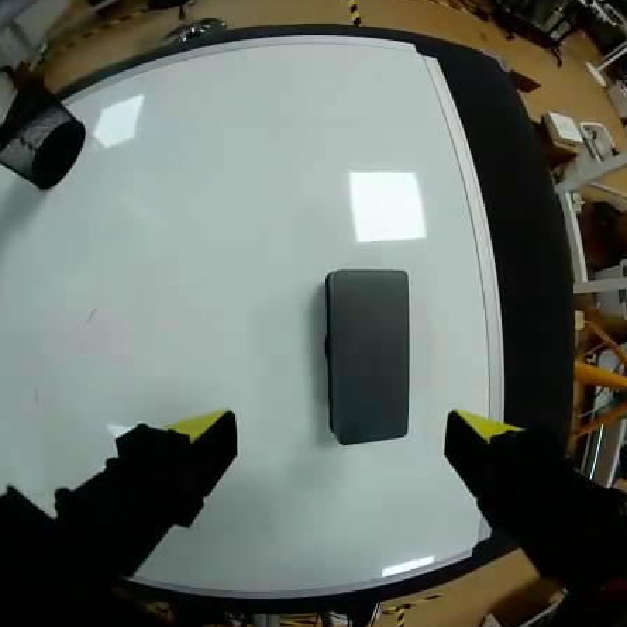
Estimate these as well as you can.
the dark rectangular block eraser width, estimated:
51 millimeters
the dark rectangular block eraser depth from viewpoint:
177 millimeters
